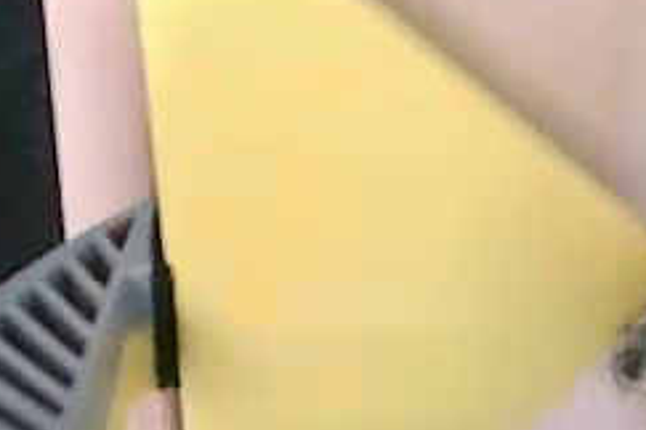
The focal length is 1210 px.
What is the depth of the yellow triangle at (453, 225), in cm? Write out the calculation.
Physical size ~ 4.3 cm
Edges: (169, 256), (627, 207)
Size in the image = sqrt((627 - 169)**2 + (256 - 207)**2) = 461 px
Depth = focal length * physical size / size in the image = 1210 * 4.3 / 461 = 11.3 cm
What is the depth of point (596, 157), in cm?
12.5
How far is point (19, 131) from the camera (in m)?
0.126
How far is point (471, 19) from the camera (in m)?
0.118
